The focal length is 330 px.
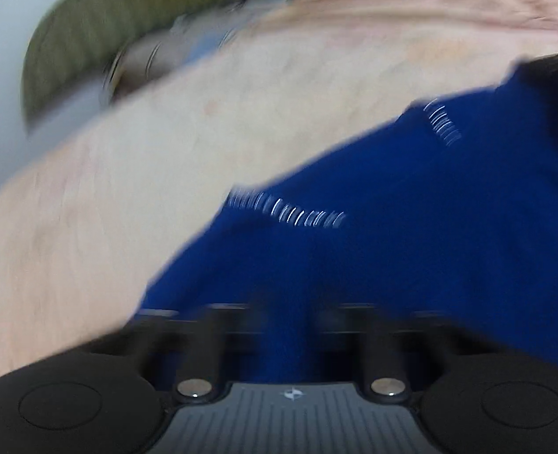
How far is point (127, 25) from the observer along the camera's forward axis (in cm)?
98.6

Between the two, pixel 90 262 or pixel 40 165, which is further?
pixel 40 165

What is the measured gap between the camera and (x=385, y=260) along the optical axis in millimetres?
166

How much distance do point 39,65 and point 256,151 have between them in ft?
3.615

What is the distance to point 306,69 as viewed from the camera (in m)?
0.370

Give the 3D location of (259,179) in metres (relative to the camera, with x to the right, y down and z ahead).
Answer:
(-0.015, -0.037, 0.251)

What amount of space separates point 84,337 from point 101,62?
117.6 centimetres

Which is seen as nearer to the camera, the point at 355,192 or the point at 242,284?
the point at 242,284

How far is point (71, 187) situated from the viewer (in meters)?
0.329

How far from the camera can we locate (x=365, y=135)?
0.250 metres

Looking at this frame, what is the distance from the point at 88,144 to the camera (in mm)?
397

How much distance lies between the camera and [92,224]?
269 mm

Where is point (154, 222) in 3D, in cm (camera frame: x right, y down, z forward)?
(-9.8, -0.3, 24.7)

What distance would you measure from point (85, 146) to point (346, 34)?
0.417 m

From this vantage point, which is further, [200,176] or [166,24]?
[166,24]

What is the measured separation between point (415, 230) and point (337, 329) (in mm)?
104

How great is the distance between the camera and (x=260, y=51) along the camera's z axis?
45.8cm

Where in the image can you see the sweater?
(450,226)
